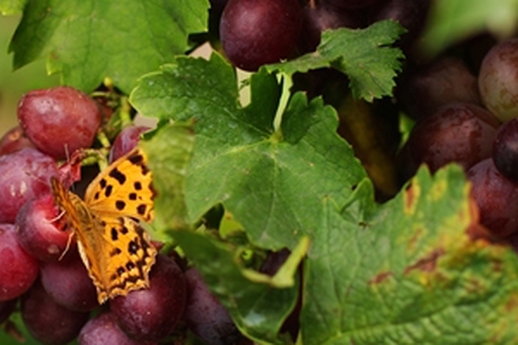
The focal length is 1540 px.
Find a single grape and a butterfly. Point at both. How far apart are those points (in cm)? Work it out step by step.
Single grape: pixel (453, 137), depth ≈ 45.7 cm
Butterfly: pixel (113, 225), depth ≈ 43.4 cm
Gap in the image plane ≈ 10.5 cm
Depth gap = 45.7 − 43.4 = 2.3 cm
Total distance = √(gap in the image plane² + depth gap²) = √(10.5² + 2.3²) = 10.7 cm
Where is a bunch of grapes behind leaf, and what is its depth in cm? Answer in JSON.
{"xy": [50, 280], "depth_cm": 46.2}
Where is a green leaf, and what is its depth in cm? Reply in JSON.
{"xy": [252, 149], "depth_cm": 46.0}
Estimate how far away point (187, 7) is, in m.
0.474
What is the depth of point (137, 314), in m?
0.441
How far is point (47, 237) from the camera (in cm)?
44.7
